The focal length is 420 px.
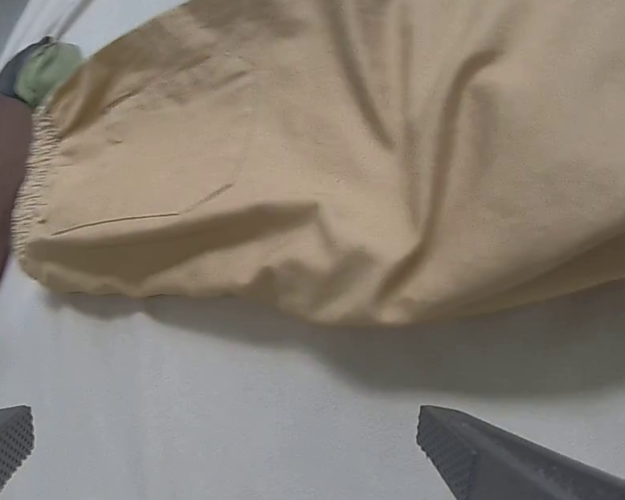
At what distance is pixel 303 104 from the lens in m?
0.204

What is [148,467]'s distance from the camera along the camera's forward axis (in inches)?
7.69

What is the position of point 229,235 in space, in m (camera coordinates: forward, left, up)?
(0.176, 0.035, 0.006)

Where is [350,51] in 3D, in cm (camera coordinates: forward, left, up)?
(18.3, -2.0, 9.1)

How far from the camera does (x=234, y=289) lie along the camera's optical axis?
0.171 m

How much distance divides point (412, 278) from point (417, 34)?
0.109 meters

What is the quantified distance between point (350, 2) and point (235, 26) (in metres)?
0.089

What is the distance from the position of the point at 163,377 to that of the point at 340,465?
0.352 ft

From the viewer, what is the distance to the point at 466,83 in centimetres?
13.6

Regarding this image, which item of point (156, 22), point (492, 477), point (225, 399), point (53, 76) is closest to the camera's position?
point (492, 477)

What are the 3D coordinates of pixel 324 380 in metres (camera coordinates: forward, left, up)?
(0.168, -0.006, -0.053)

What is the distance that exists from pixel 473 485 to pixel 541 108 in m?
0.105

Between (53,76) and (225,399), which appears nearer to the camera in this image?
(225,399)

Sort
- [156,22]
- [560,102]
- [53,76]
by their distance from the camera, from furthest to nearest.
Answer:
1. [53,76]
2. [156,22]
3. [560,102]

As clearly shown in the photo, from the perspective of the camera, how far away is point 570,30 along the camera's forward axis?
0.414ft

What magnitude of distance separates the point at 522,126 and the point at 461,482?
0.099 metres

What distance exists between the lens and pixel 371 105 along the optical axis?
0.172 m

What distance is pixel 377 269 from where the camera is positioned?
131 millimetres

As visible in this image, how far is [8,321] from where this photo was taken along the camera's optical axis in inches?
12.69

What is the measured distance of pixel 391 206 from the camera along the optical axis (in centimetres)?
14.5

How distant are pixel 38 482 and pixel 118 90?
0.298 metres

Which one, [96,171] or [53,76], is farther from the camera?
[53,76]

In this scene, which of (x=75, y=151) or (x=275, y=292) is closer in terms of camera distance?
(x=275, y=292)
